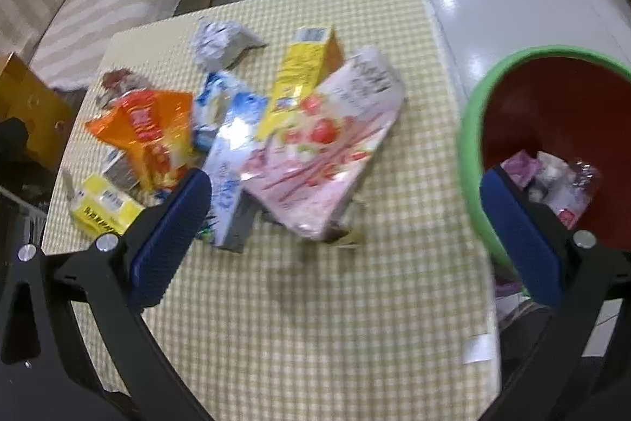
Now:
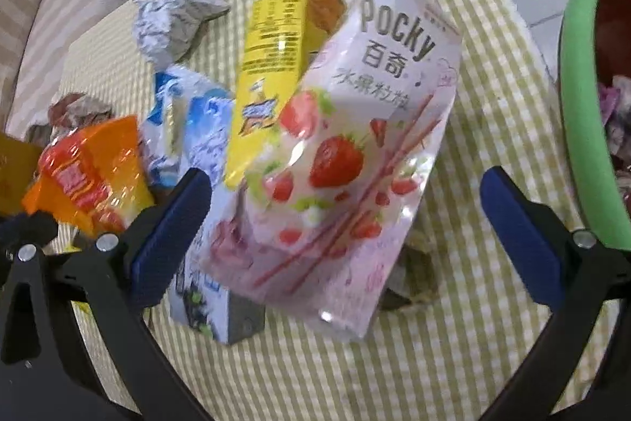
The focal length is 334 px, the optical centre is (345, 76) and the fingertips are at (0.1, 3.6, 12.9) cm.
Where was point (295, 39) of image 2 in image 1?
[315, 69]
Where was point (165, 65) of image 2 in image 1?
[216, 69]
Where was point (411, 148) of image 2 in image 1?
[365, 137]
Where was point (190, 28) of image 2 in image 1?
[237, 50]
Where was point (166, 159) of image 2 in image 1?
[208, 125]
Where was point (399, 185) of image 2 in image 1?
[354, 155]
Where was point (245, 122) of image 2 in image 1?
[276, 107]
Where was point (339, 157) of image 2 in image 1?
[326, 129]
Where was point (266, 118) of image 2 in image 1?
[290, 105]
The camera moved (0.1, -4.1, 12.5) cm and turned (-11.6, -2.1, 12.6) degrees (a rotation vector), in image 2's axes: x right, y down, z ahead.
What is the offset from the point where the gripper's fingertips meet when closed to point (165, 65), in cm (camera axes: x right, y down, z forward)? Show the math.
Same point in image 1: (216, 69)
Lens distortion: too large to triangulate
Depth by eye ≈ 25.5 cm
Right of the camera ≈ -15.4 cm
Down from the camera ≈ -0.9 cm
Offset = (right, down, depth) - fingertips = (-15.4, -0.9, 25.5) - (0.1, 3.6, 12.9) = (-15.5, -4.5, 12.6) cm
Between the fingers? no
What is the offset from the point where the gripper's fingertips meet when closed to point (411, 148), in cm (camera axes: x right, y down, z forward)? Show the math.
Same point in image 1: (365, 137)
Lens distortion: small
Without the rotation = (365, 137) rotated by (11.6, 2.1, -12.6) degrees = (382, 62)
Disparity in y = 62 - 148 = -86 px
Pixels from centre = 62 - 76 = -14 px
Depth = (focal length * move down - pixels from centre * move ahead) / disparity = (334 * (-4.1) - (-14) * 12.5) / (-86) = (-1369.4 - (-175)) / (-86) = -1194.4 / (-86) = 13.9 cm
Right of the camera = (x - centre x) * depth / focal length = (411 - 345) * 13.9 / 334 = 2.7 cm
Down from the camera = (y - centre y) * depth / focal length = (148 - 76) * 13.9 / 334 = 3.0 cm
Offset = (right, down, depth) - fingertips = (2.7, 3.0, 13.9) - (0.1, 3.6, 12.9) = (2.6, -0.6, 1.0) cm
Between the fingers? maybe
